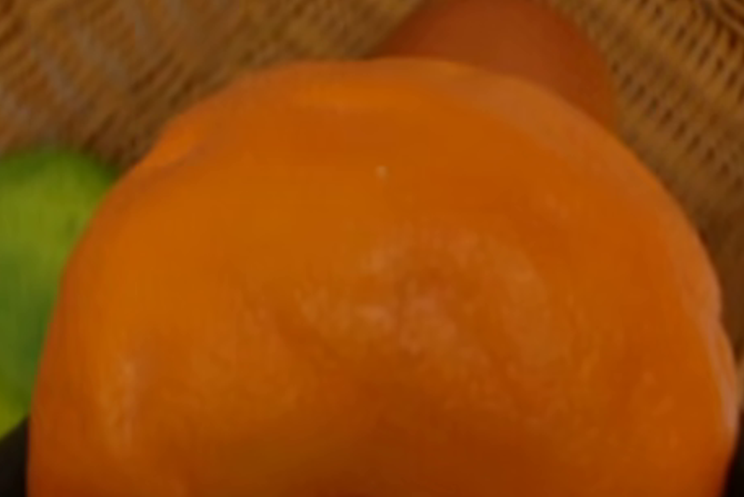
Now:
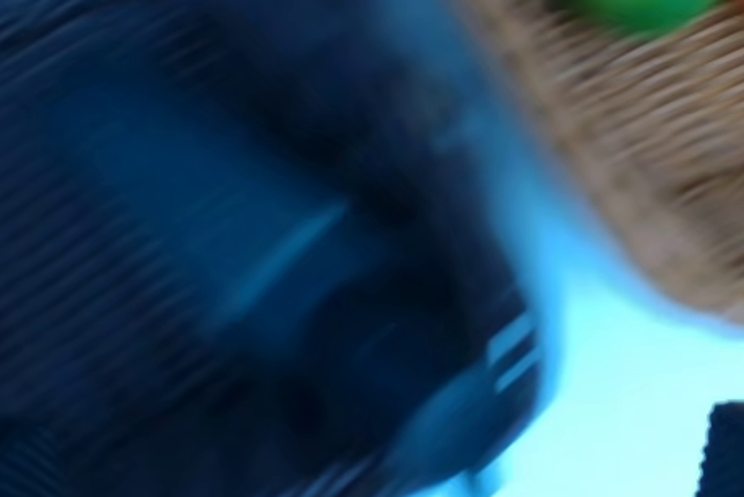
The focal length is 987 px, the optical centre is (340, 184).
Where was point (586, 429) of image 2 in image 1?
out of view
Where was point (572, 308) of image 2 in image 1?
out of view
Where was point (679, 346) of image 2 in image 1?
out of view
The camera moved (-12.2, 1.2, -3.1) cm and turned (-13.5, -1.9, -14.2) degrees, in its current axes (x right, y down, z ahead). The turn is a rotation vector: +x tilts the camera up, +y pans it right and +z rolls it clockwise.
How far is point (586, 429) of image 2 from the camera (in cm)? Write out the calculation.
In image 1: out of view, so can't triangulate
Depth by eye: about 30.1 cm
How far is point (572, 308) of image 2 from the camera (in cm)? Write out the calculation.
In image 1: out of view, so can't triangulate
Depth by eye: about 30.7 cm
